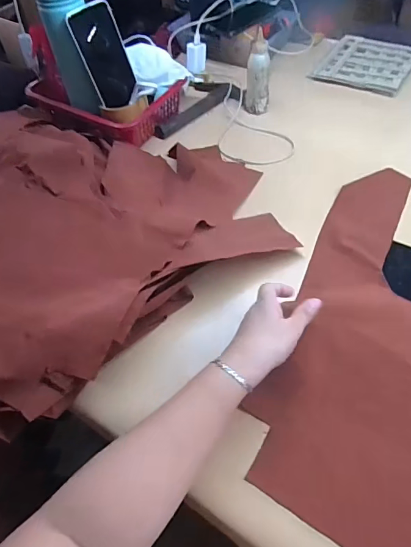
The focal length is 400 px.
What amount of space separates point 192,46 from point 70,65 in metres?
0.258

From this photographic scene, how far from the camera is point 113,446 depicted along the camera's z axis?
1.086 ft

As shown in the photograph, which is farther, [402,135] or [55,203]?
[402,135]

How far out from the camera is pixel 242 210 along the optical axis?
1.988ft

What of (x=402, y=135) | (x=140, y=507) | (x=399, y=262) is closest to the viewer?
(x=140, y=507)

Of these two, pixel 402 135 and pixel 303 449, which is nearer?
pixel 303 449

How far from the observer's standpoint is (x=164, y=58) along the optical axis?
0.710 meters

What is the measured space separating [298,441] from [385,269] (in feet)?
0.827

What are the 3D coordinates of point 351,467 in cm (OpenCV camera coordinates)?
(14.7, 19.6, 40.9)

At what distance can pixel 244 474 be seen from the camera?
39.7 centimetres

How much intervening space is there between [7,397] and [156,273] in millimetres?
207

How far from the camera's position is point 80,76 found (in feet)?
2.136

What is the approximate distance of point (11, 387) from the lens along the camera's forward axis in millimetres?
427

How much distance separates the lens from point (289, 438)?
42.0 cm

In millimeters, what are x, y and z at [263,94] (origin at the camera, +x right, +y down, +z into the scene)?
(105, -324, 724)

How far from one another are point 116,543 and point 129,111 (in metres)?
0.617

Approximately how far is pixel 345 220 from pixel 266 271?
0.143 m

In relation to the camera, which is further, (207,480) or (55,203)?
(55,203)

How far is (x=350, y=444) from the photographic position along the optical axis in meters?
0.418

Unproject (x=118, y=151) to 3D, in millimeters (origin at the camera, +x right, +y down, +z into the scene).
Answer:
(-144, -201, 658)

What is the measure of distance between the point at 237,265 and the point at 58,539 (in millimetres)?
363

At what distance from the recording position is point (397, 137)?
77.4 centimetres

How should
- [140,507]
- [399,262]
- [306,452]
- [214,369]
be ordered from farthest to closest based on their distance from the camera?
[399,262] → [306,452] → [214,369] → [140,507]
